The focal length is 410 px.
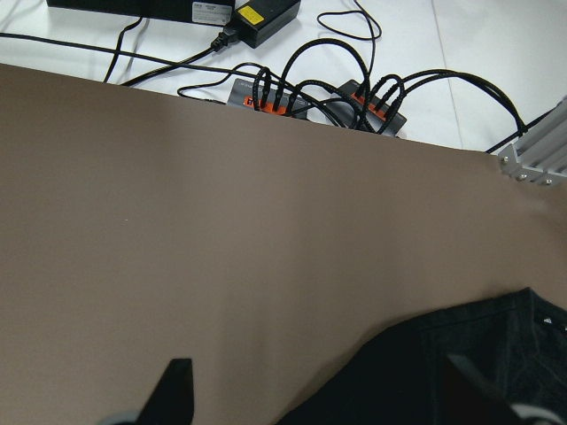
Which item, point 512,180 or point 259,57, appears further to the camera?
point 259,57

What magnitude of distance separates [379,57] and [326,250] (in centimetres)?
34.9

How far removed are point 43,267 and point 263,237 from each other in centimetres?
16.0

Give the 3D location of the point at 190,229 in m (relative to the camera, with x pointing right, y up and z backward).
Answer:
(-0.073, -0.012, -0.325)

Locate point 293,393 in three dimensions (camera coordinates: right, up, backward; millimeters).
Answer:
(7, -125, -289)

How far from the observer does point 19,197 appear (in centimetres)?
30.8

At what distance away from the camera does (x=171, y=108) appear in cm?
37.0

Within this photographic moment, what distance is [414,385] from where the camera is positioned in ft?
1.003

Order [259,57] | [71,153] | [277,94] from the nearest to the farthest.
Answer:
[71,153]
[277,94]
[259,57]

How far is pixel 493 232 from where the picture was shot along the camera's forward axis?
0.389 metres

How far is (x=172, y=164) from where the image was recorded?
34.6 cm

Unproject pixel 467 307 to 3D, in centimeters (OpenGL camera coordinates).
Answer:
(15.5, -7.9, -34.8)

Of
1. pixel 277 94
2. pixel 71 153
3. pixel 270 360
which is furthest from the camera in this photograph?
pixel 277 94

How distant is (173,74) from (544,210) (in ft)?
1.406

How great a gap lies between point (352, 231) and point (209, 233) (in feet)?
0.399

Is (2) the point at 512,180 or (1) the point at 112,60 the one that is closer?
(2) the point at 512,180

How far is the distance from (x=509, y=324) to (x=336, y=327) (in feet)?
0.496

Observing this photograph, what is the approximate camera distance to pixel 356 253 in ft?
1.143

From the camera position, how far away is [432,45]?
0.607m

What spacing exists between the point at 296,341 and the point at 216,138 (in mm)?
186

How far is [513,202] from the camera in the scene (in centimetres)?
40.8

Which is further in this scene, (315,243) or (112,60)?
(112,60)

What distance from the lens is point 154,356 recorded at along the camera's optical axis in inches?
11.02
